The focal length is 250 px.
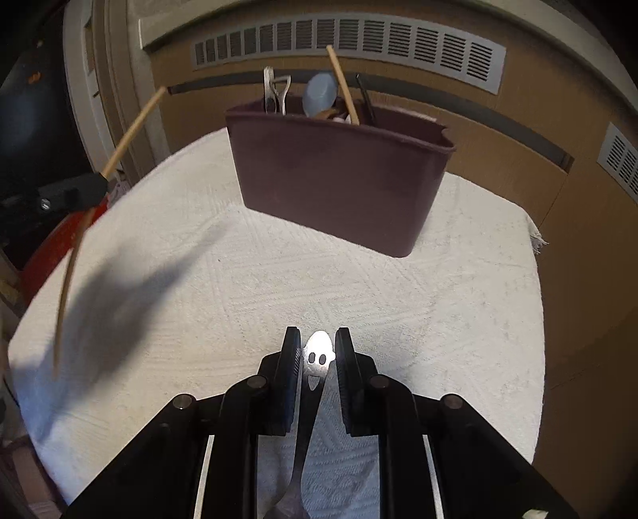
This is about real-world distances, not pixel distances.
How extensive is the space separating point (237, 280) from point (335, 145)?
0.407 feet

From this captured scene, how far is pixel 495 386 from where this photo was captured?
0.423 feet

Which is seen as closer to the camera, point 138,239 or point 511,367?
point 511,367

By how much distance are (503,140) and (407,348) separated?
1.063 ft

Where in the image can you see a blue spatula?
(319,96)

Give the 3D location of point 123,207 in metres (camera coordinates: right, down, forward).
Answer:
(-0.276, -0.091, 0.258)

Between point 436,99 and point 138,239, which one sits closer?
point 138,239

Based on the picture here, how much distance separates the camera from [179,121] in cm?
50.1

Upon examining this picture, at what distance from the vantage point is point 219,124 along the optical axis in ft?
1.510

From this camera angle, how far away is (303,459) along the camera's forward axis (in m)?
0.108

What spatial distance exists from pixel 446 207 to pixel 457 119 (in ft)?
0.484

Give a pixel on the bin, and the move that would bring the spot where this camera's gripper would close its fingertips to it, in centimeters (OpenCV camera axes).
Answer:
(339, 175), offset (1.4, -10.5, 4.0)

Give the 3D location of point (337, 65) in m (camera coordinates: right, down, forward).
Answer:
(0.018, -0.185, 0.163)

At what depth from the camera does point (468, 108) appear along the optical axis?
0.791ft

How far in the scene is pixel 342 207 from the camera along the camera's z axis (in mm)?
190

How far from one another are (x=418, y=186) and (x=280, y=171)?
109 mm

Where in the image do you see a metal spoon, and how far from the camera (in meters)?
[317,359], 0.121 meters

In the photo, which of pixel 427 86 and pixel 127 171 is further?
pixel 127 171

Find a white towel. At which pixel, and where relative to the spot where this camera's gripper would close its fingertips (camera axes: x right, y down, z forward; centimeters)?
(199, 319), offset (-8.8, -0.1, 3.5)

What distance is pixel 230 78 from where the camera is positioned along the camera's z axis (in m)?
0.367

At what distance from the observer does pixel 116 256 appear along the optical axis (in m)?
0.201
